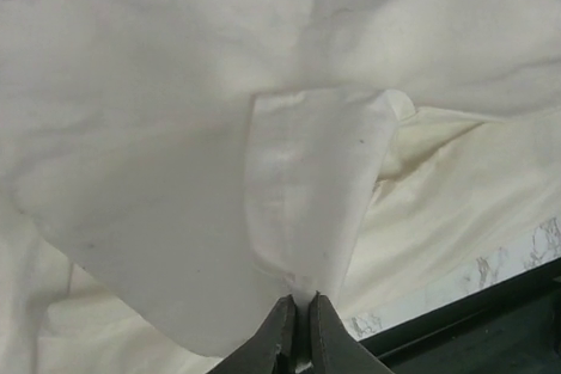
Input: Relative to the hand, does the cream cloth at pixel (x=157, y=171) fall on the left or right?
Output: left
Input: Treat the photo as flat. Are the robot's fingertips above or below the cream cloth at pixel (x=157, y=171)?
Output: below
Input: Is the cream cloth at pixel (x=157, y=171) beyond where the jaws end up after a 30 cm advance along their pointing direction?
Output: no
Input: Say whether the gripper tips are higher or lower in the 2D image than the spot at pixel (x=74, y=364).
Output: higher
